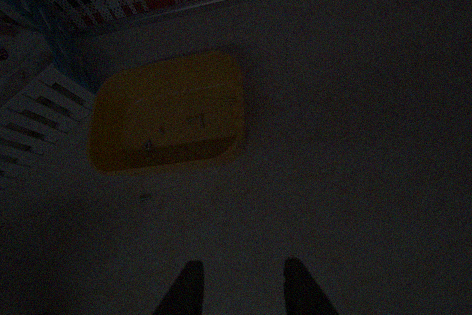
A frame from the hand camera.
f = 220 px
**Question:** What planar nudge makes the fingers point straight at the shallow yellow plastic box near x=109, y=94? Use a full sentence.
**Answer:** In the wrist camera view, aligning the jaws with the shallow yellow plastic box near x=109, y=94 takes a move of 22.2 cm to the left and 0.3 cm up.

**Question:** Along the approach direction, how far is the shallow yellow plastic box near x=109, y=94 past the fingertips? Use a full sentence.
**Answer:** For the fingertips to be even with the shallow yellow plastic box near x=109, y=94, the arm must advance 30.8 cm.

